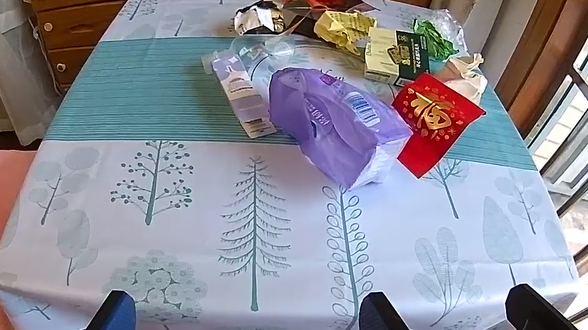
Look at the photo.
<question>If paint floods the photo upward from the bottom, does the red packet near (x=436, y=113) stay clear of it longer than the yellow wrapper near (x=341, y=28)? Format: JSON</question>
<answer>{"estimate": "no"}</answer>
<question>Scanning the image column by column from left to right, which do you reach first, the yellow wrapper or the red packet near (x=436, y=113)? Format: JSON</question>
<answer>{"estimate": "the yellow wrapper"}</answer>
<question>A bar sliding in from the left side of the image would reach which one last, the red packet near (x=436, y=113) or the yellow wrapper? Format: JSON</question>
<answer>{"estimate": "the red packet"}</answer>
<question>If the only one of the yellow wrapper and the purple plastic pack left unmoved is the one nearest the lens, is the yellow wrapper left unmoved? Format: JSON</question>
<answer>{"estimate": "no"}</answer>
